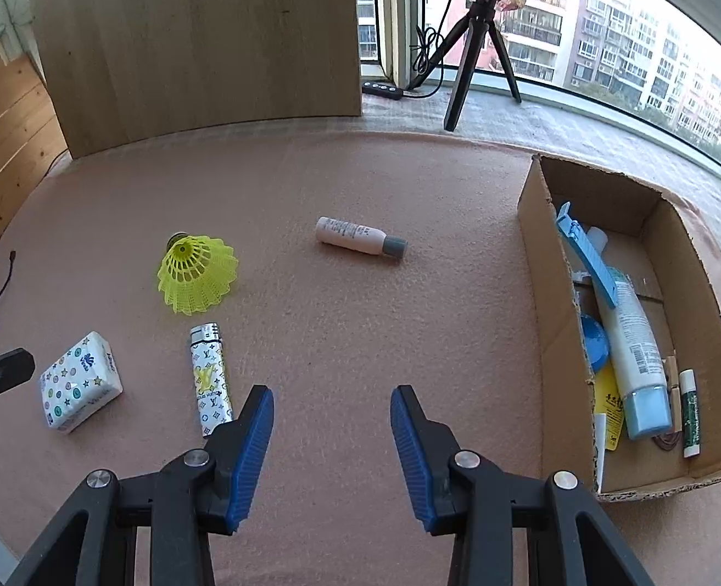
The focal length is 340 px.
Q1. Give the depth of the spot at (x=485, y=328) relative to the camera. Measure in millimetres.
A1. 228

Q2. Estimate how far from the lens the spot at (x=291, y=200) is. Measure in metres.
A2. 0.305

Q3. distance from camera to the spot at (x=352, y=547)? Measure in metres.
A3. 0.152

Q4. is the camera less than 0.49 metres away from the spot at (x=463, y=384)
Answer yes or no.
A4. Yes.

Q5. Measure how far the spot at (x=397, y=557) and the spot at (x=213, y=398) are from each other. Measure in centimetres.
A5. 15.0

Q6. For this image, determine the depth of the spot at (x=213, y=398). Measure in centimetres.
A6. 19.3

